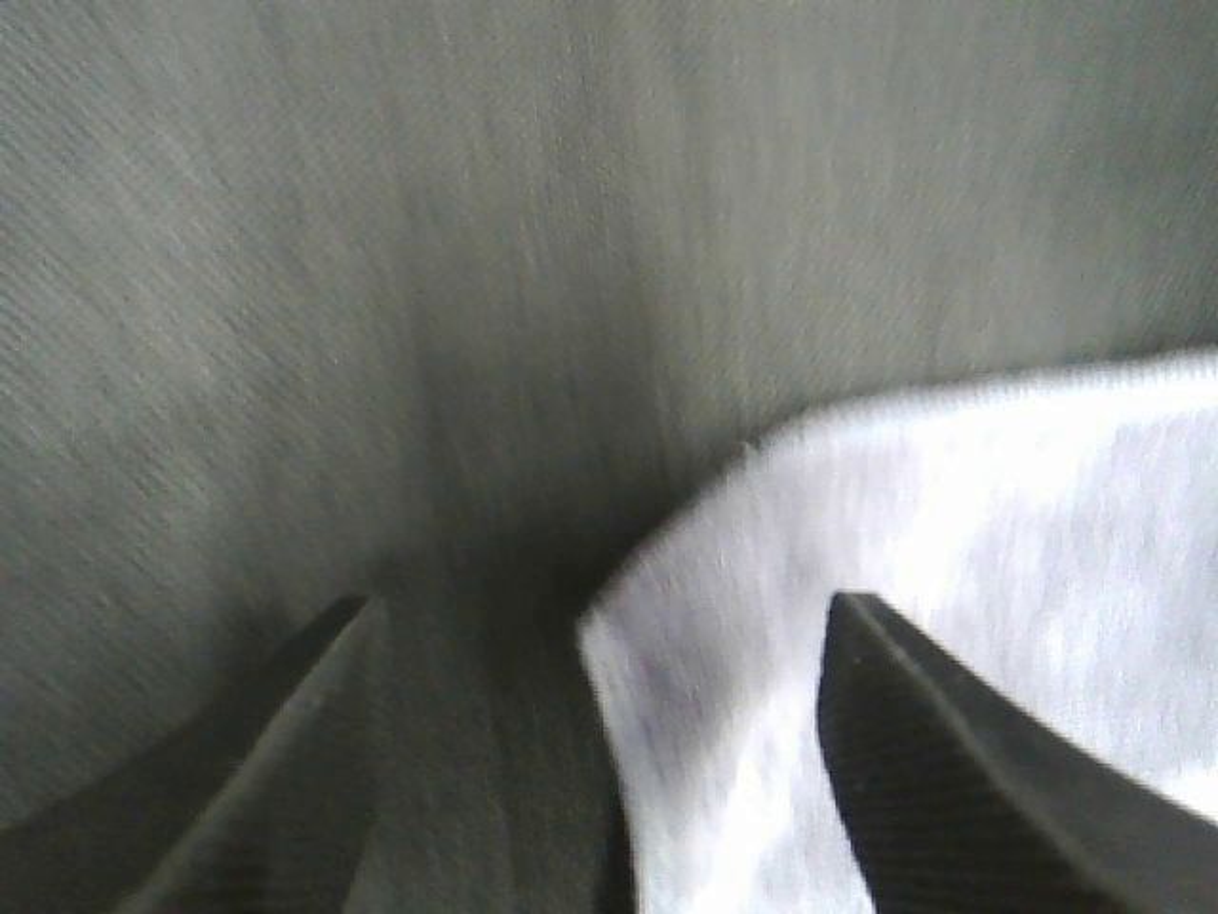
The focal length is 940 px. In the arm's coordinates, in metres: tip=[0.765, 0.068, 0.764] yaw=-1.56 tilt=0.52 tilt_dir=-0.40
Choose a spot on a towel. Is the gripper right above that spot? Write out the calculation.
Towel: at (1034, 513)
Spot straight below the gripper: (558, 634)
Gap right in the picture ≈ 0.083 m
Gap up in the picture ≈ 0.020 m
Picture right, in the arm's axes = (cos(yaw), sin(yaw)) = (cos(-1.56), sin(-1.56)) = (0.011, -1.000)
Picture up, in the arm's axes = (-sin(yaw), cos(yaw)) = (1.000, 0.011)
Move = gap right · picture right + gap up · picture up = 0.083 · (0.011, -1.000) + 0.020 · (1.000, 0.011) = (0.021, -0.083) m
Target = tip + move = (0.765, 0.068) + (0.021, -0.083) = (0.786, -0.015) m
Length of the move = √(0.021² + (-0.083)²) = 0.086 m
Lined up (within 0.02 m)? 0.086 ≥ 0.02, so no
